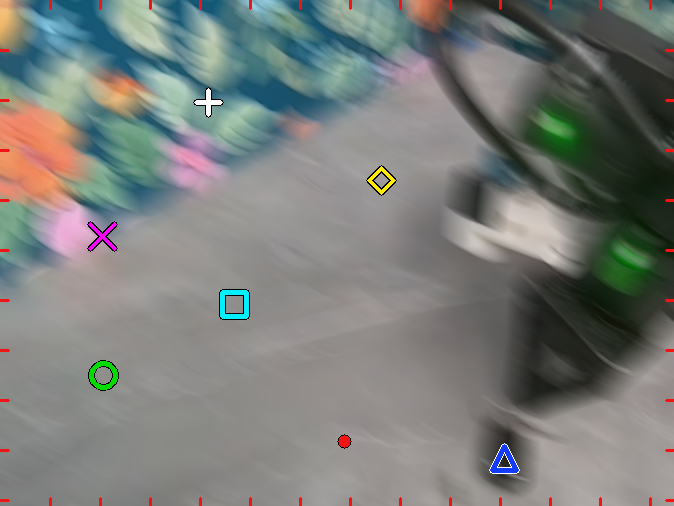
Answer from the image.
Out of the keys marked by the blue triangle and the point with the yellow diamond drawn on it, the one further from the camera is the point with the yellow diamond drawn on it.
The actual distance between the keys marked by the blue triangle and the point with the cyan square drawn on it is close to twenty-four centimetres.
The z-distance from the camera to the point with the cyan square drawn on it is fifty-one centimetres.
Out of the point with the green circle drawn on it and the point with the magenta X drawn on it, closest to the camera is the point with the green circle drawn on it.
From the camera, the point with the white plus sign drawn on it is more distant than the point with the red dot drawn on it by twenty-two centimetres.
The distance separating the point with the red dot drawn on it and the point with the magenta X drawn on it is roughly thirty centimetres.
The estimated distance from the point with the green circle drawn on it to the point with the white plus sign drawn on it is twenty-seven centimetres.
